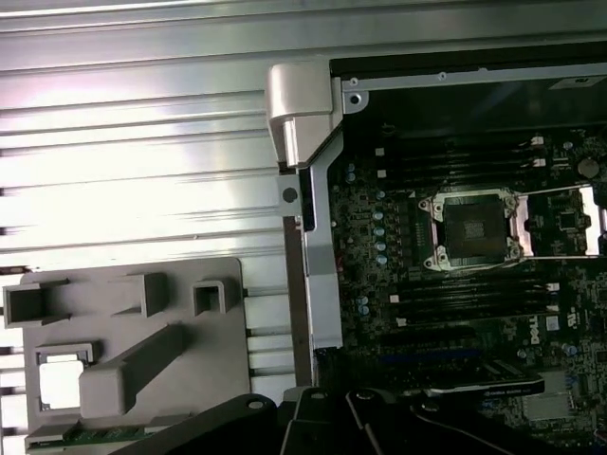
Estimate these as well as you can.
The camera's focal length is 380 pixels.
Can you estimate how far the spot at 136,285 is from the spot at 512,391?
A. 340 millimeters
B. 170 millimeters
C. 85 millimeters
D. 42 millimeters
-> A
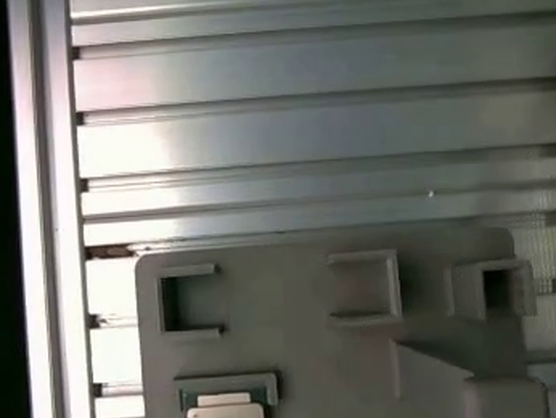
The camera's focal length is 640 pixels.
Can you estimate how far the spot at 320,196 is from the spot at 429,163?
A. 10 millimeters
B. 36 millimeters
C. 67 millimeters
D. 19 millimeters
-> C
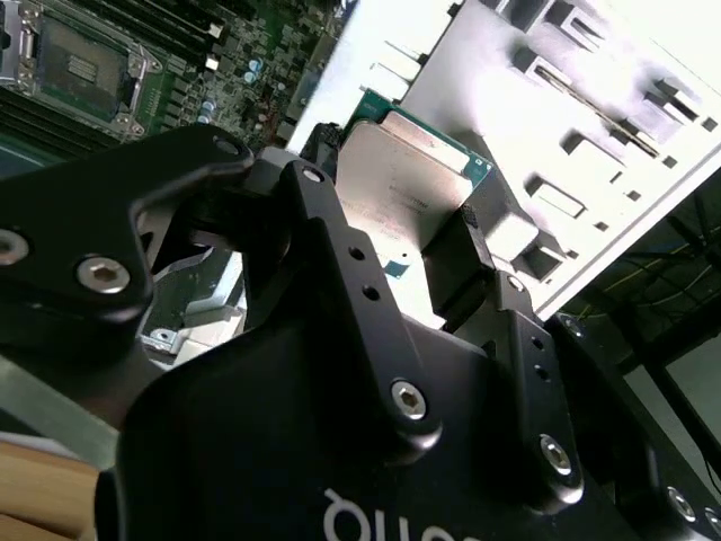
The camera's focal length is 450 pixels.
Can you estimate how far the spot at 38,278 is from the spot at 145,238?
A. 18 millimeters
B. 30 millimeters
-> B
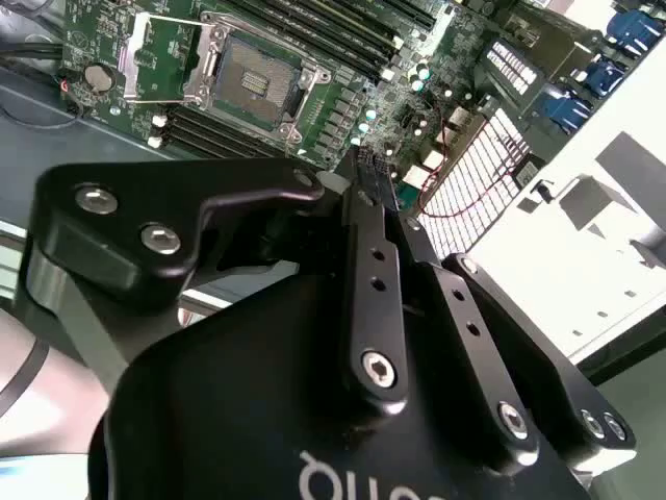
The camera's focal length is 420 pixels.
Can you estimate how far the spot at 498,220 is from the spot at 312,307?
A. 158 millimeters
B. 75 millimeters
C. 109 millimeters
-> A
